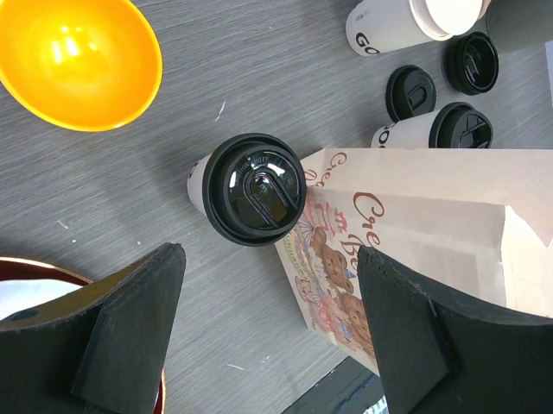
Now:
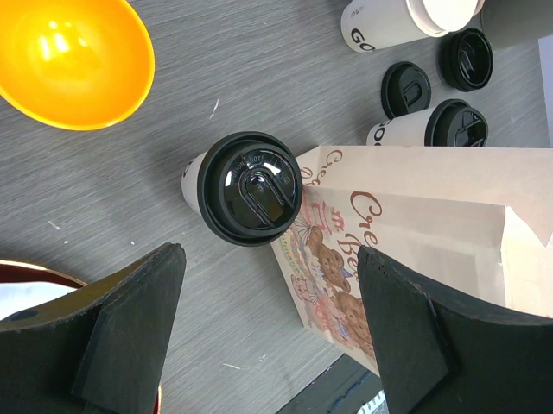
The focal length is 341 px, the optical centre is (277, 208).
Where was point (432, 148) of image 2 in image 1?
[435, 150]
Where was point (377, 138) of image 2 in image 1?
[381, 141]
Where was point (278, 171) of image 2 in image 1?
[282, 172]
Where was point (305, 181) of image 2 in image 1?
[309, 183]
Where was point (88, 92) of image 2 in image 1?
[97, 95]
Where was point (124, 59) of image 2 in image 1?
[133, 63]
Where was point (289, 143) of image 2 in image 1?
[294, 146]
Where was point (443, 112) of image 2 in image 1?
[448, 115]
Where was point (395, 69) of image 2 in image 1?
[400, 73]
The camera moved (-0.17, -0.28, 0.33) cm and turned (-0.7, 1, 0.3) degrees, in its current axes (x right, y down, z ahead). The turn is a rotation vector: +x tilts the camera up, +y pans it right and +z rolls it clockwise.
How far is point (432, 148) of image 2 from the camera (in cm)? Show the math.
Match in image 1: (435, 150)
Lens distortion: small
Without the rotation = (435, 150) rotated by (0.7, -1, -0.3) degrees = (428, 145)
Shift in x = 428 - 432 = -4 px, too small to triangulate
Depth by eye: about 25.8 cm
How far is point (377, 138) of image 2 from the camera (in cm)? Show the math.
Match in image 1: (381, 141)
Lens distortion: small
Without the rotation = (381, 141) rotated by (0.7, -1, -0.3) degrees = (374, 136)
Shift in x = 374 - 377 = -3 px, too small to triangulate
Depth by eye: about 44.0 cm
